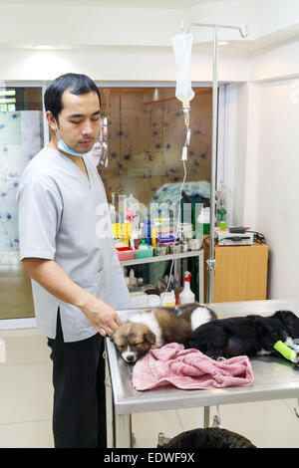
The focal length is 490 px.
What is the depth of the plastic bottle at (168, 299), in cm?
303.9
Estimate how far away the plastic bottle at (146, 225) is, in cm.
322.9
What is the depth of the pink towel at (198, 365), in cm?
123.2
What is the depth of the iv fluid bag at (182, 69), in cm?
235.0
